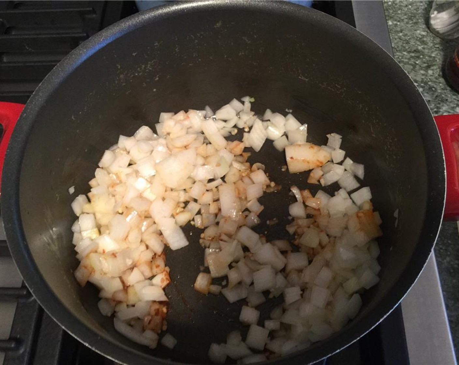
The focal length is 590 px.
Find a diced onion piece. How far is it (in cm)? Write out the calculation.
Pixel: (305, 157)
Endpoints: (285, 159), (330, 155)
Size in the image = √((330 − 285)² + (159 − 155)²) = 45 px
Physical size ≈ 2.9 cm
Distance from the camera = focal length × physical size ÷ size in the image = 590 × 2.9 ÷ 45 = 38.0 cm
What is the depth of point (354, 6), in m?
0.39
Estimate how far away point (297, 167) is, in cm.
37.9
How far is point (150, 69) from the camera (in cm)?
35.4
